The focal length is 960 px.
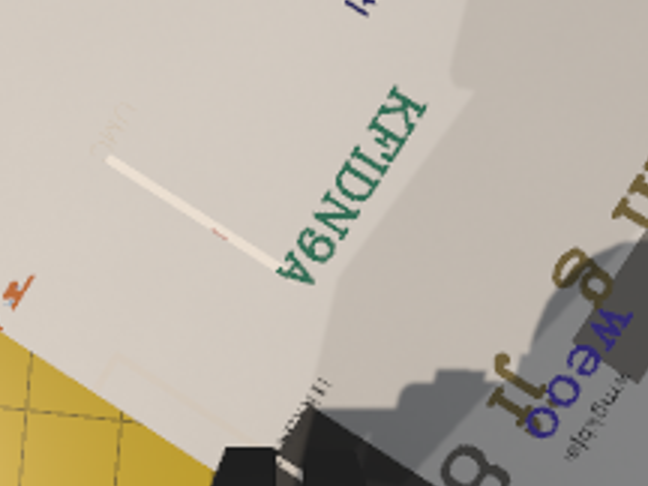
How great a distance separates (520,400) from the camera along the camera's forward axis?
112 millimetres

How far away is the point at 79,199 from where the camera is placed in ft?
0.38

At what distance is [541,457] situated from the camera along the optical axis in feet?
0.37

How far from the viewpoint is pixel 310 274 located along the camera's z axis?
0.376ft

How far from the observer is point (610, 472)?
11.1 centimetres

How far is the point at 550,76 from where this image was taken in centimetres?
11.5

